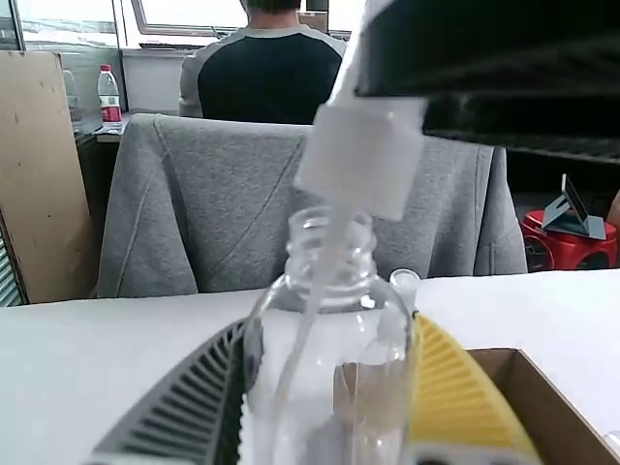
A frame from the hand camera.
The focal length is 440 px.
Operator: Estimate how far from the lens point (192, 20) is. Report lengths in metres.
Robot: 2.029
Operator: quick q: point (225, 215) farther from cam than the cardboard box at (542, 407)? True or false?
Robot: true
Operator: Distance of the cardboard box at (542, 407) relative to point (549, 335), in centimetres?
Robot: 14.3
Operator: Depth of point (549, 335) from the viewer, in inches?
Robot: 17.2
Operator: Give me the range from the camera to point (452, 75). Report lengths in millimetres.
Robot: 70
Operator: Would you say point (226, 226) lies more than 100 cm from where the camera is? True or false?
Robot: false
